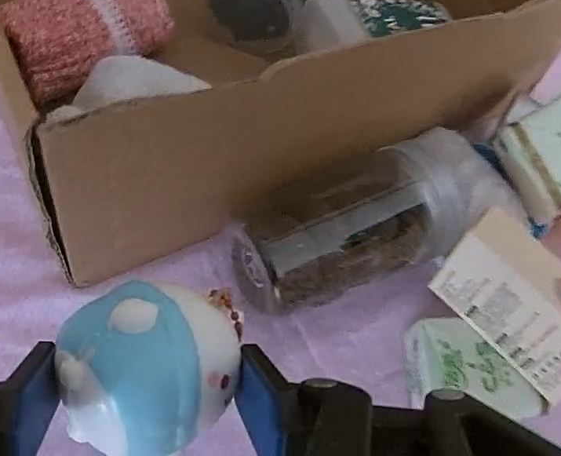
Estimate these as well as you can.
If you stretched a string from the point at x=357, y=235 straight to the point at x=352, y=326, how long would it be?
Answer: 0.046 m
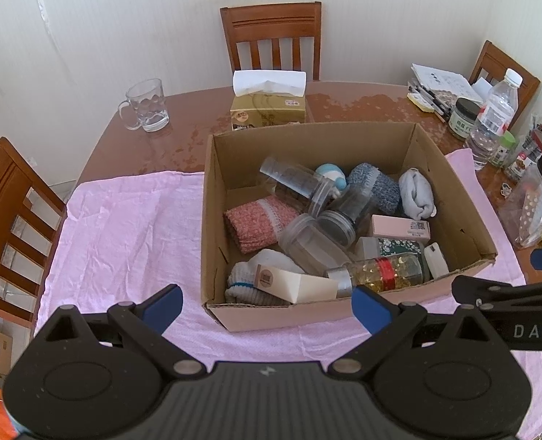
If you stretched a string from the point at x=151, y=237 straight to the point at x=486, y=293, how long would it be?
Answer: 0.376 m
